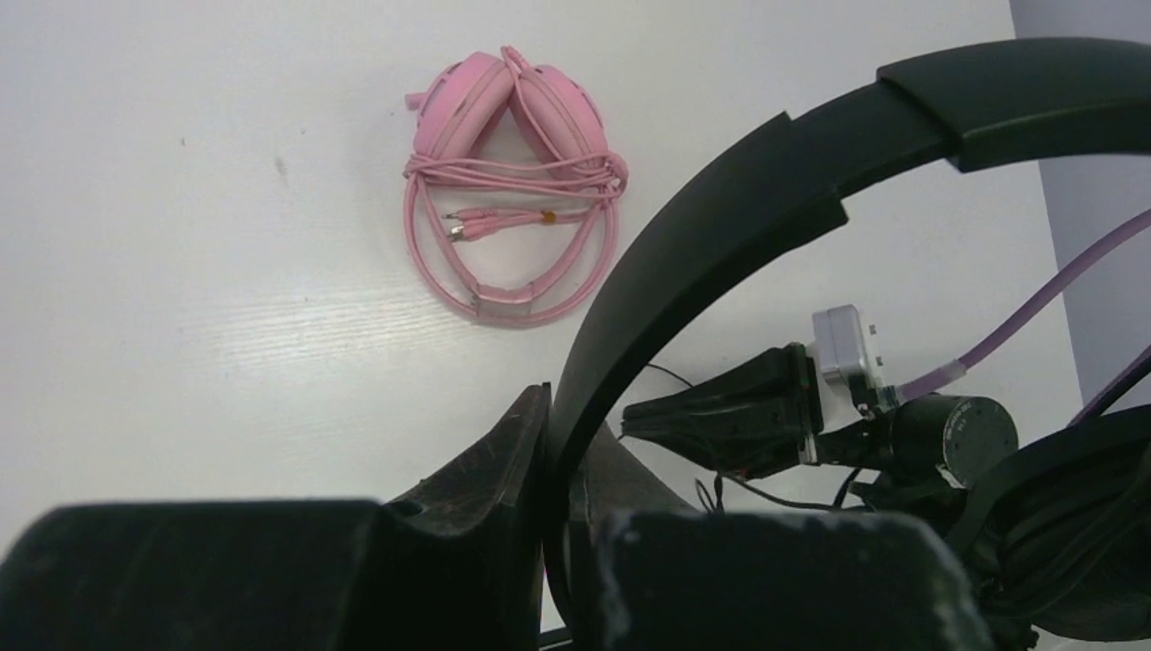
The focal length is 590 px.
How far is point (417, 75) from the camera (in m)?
0.521
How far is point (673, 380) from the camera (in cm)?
56.1
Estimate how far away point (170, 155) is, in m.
0.466
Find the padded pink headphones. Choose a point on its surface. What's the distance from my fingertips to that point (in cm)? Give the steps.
Where the fingertips would meet: at (564, 397), depth ≈ 14.9 cm
Padded pink headphones: at (485, 84), depth ≈ 43.3 cm
Forward = object depth - fingertip depth = 43.3 - 14.9 = 28.4 cm
Right of the fingertips ≈ -6.8 cm
Down from the fingertips ≈ -19.9 cm
Straight-line distance = sqrt(forward^2 + right^2 + down^2) = sqrt(28.4^2 + (-6.8)^2 + (-19.9)^2) = 35.3 cm
